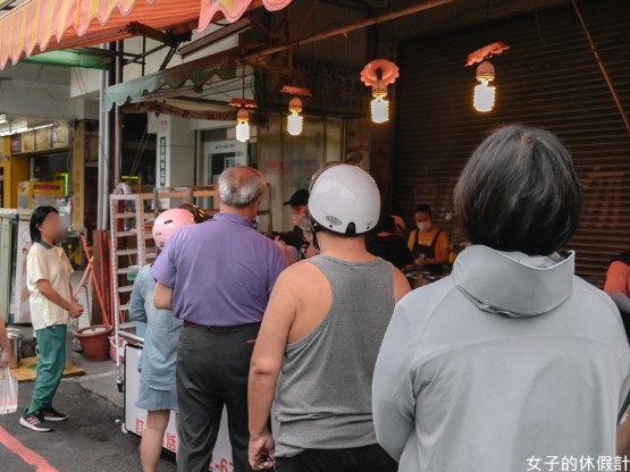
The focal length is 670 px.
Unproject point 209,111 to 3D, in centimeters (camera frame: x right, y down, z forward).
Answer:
(-143, -167, 889)

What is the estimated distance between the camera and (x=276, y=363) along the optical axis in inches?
100

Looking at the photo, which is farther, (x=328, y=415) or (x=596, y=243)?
(x=596, y=243)

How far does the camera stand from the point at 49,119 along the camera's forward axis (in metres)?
14.0

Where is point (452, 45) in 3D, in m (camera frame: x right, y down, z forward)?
(1.71, -2.43, 8.95)

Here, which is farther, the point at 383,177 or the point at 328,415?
the point at 383,177

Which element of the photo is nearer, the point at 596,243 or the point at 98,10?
the point at 98,10

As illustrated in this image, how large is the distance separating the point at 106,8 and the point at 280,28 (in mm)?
4351

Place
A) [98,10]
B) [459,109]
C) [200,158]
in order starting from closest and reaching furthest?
[98,10] < [459,109] < [200,158]

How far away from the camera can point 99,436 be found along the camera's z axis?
5.33 metres

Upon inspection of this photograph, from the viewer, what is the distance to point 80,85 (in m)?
11.9

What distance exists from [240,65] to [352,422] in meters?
5.25

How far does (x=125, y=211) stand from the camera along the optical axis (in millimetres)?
7751

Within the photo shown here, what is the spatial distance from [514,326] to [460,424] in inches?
10.0

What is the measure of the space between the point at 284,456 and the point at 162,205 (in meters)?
5.75

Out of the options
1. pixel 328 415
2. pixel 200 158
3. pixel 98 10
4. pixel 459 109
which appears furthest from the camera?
pixel 200 158

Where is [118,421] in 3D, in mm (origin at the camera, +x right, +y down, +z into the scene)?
(-1735, 1645, 5683)

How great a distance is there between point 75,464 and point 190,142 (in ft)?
23.6

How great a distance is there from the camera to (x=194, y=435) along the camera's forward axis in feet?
11.0

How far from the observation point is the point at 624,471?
8.65 ft

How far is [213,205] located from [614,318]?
6711mm

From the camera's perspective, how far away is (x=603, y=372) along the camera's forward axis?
5.31 ft

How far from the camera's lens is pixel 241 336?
3317mm
